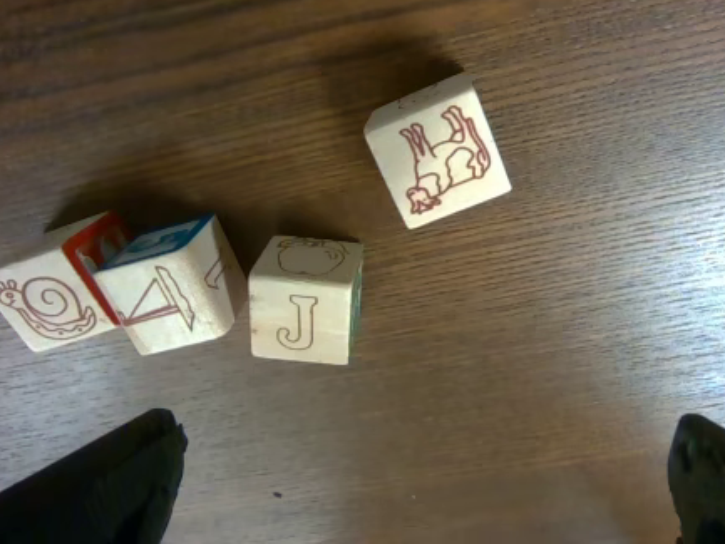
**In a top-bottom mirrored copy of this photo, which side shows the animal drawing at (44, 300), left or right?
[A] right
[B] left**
B

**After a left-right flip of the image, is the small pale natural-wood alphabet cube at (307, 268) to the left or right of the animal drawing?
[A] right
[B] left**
B

